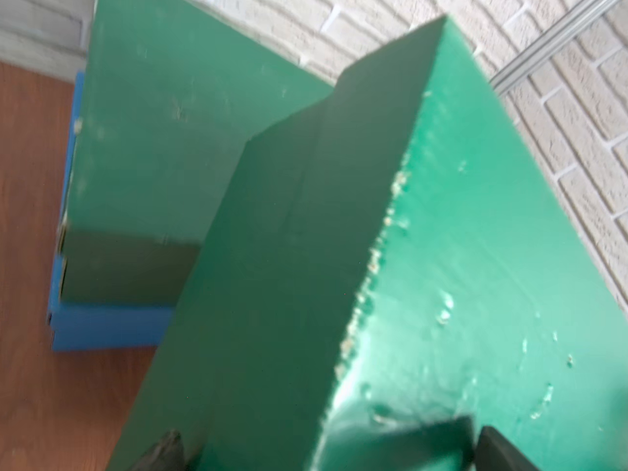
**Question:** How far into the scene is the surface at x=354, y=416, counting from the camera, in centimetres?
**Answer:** 6.3

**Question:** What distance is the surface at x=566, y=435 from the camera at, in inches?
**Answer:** 5.3

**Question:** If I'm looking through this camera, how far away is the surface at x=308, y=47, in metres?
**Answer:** 0.581

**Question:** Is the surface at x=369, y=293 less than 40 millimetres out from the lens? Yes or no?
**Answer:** No

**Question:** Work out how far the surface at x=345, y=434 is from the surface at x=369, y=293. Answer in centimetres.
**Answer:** 2.6

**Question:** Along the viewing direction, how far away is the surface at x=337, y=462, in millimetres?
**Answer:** 61

